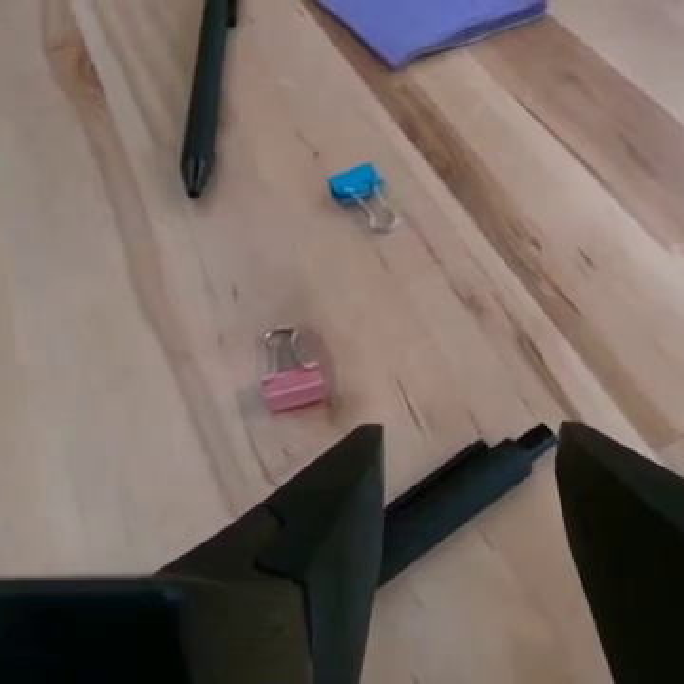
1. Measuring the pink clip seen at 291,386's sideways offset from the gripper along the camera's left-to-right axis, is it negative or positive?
negative
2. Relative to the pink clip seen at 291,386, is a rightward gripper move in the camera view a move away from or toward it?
away from
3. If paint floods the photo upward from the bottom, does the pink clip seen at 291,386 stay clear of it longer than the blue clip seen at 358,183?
no
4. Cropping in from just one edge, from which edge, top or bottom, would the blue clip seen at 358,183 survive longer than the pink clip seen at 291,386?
bottom
